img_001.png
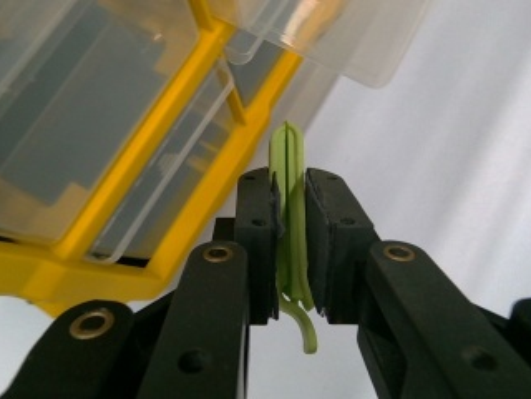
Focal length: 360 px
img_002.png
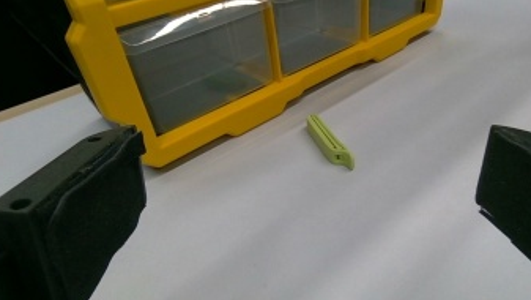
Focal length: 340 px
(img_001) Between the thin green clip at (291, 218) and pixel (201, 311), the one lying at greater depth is the thin green clip at (291, 218).
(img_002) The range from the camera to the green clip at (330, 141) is 25 cm.
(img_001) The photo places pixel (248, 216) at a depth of 9 cm.
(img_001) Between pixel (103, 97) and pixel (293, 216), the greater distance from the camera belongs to pixel (103, 97).
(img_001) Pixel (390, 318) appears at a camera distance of 7 cm.
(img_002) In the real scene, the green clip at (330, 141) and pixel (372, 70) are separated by 15 cm, point to point.
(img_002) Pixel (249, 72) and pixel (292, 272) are 17 cm apart.
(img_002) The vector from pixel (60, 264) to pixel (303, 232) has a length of 14 cm.
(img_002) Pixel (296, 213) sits 21 cm from the camera.
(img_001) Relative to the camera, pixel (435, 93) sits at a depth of 27 cm.
